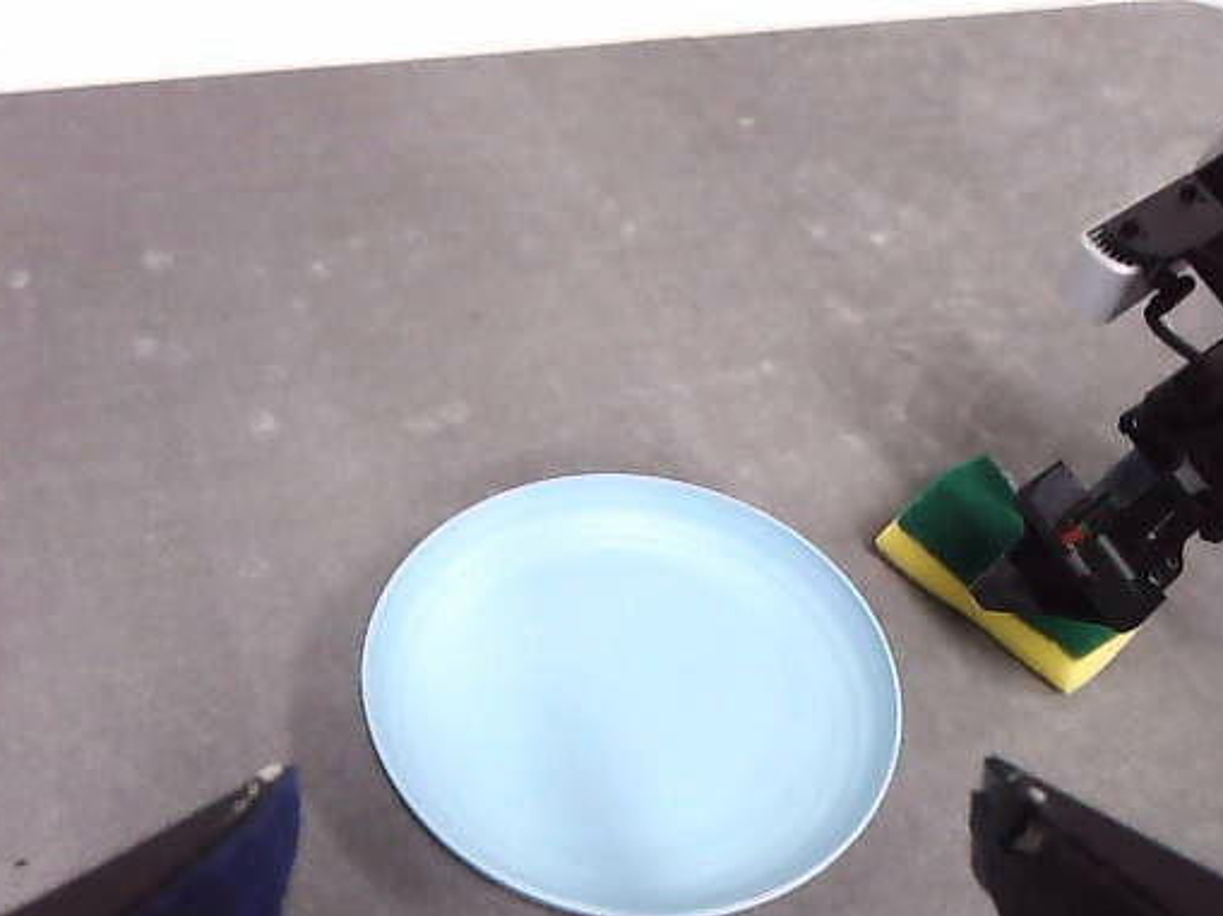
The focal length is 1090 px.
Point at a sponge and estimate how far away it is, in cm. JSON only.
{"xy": [959, 527], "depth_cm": 46.0}
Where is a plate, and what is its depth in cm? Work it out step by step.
Pixel: (633, 703)
Endpoints: (364, 698), (899, 698)
Span in pixels = 899 − 364 = 535 px
Physical span ≈ 20.2 cm
Depth = focal length × physical span / span in pixels = 1090 × 20.2 / 535 = 41.2 cm
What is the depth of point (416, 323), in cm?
57.4
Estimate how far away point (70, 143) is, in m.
0.65
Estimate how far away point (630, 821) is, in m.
0.39
